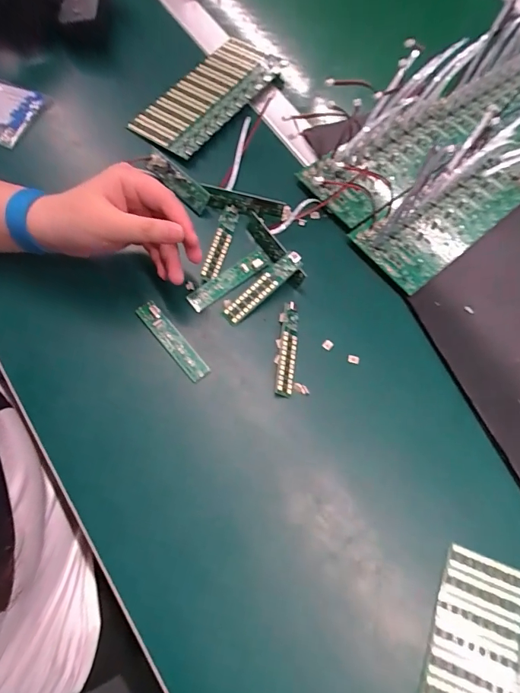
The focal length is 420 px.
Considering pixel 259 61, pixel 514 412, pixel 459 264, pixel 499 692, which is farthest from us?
pixel 259 61

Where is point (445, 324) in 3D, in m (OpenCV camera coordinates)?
(0.172, -0.020, 0.394)

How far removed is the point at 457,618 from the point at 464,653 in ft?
0.068

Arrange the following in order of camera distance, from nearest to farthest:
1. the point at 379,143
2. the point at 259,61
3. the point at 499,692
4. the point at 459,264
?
1. the point at 499,692
2. the point at 459,264
3. the point at 379,143
4. the point at 259,61

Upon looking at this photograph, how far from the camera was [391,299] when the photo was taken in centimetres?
39.6

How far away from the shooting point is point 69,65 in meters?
0.511

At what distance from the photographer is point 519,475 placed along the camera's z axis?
347mm

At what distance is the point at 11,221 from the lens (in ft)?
1.110

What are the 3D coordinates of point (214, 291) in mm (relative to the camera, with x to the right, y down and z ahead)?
(-42, -51, 390)

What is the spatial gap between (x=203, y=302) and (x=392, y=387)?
7.19 inches

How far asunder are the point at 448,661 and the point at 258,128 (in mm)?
524

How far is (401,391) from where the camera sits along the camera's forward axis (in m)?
0.365

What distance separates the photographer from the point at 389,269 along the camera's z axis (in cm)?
40.5

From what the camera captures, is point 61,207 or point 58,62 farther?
point 58,62

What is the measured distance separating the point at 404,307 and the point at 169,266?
0.216 m

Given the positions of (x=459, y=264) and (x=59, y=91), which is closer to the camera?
(x=459, y=264)

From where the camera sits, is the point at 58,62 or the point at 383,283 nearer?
the point at 383,283

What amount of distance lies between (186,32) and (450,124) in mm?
345

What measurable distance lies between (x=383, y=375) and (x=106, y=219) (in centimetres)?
25.8

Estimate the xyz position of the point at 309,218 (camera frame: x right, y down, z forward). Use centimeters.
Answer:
(5.0, -13.0, 43.0)

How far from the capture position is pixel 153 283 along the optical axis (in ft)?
1.270

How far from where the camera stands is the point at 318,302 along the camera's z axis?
401 millimetres

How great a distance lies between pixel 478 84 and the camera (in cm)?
48.5
